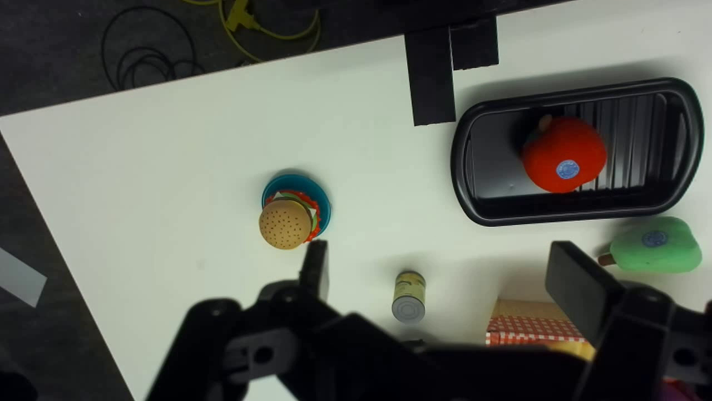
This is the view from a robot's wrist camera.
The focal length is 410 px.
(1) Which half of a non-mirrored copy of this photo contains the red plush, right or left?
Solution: right
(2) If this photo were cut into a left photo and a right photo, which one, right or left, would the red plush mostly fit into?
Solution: right
